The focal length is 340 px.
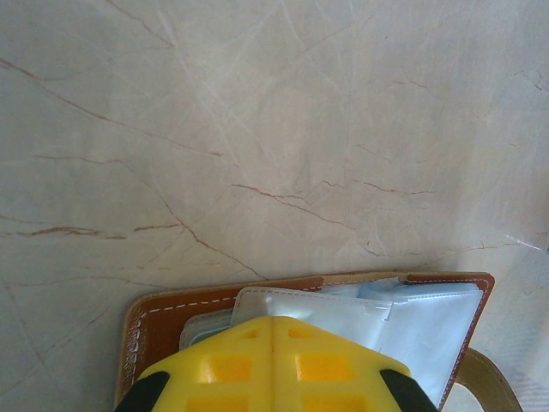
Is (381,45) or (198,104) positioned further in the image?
(381,45)

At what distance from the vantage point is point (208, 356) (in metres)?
0.07

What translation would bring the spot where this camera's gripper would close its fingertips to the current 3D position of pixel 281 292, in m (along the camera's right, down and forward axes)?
(0.003, -0.012, 0.001)

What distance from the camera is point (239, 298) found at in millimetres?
86

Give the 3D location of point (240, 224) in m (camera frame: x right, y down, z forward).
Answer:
(-0.007, 0.004, 0.084)

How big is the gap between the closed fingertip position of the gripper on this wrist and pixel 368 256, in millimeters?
47

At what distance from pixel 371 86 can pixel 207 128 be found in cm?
5.1

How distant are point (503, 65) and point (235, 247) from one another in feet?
0.42

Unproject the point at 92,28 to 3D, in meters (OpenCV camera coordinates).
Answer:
(-0.029, -0.030, 0.055)

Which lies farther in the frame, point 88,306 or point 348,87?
point 348,87

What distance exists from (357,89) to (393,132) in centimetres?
2.2

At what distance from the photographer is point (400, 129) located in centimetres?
10.8

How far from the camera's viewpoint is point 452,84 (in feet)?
0.38

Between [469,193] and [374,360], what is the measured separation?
0.370 ft

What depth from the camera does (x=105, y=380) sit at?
77mm

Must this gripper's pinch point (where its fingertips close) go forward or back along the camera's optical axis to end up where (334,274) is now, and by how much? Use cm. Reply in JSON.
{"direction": "forward", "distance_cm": 1.9}

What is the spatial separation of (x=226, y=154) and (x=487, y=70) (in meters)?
0.11

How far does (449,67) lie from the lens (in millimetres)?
112

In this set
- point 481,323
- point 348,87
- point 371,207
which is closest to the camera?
point 348,87

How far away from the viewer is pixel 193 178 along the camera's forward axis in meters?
0.07

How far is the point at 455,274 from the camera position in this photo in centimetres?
13.9

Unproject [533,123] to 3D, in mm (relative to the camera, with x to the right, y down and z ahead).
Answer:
(129, -41, 163)

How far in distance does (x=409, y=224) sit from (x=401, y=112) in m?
0.04

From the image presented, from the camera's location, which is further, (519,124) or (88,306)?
(519,124)

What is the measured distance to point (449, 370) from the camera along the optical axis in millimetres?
149

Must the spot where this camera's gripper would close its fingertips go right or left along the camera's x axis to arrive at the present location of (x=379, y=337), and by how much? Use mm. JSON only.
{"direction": "right", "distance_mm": 36}

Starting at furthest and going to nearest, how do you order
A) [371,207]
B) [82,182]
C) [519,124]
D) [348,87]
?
1. [519,124]
2. [371,207]
3. [348,87]
4. [82,182]
